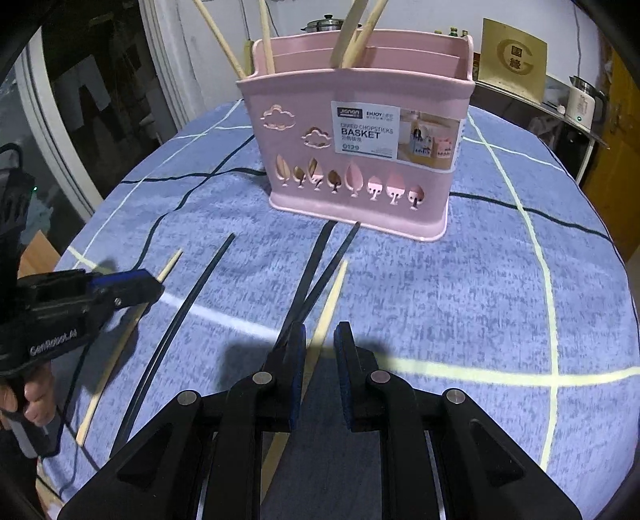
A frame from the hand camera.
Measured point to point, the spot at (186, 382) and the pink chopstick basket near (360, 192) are 16.3 centimeters apart.
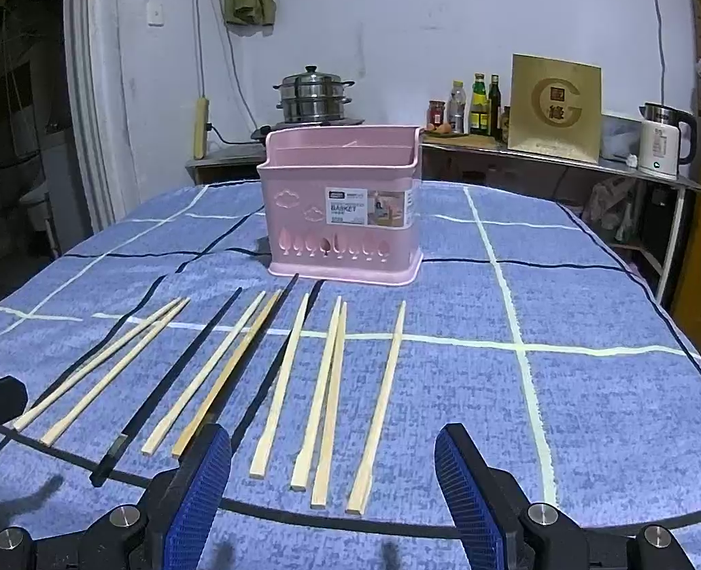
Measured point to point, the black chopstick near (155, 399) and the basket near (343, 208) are 22.5 centimeters apart.
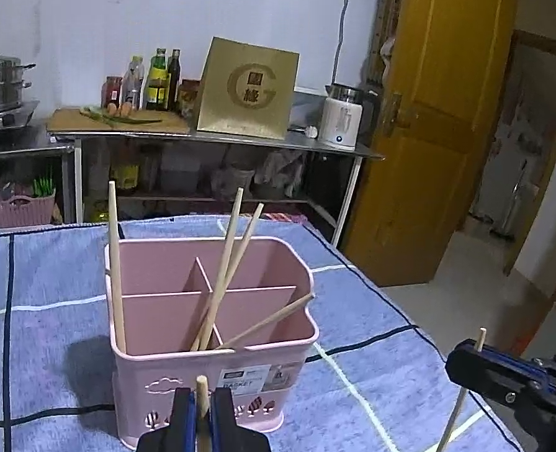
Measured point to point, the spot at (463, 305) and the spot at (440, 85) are 125.9 centimeters apart.
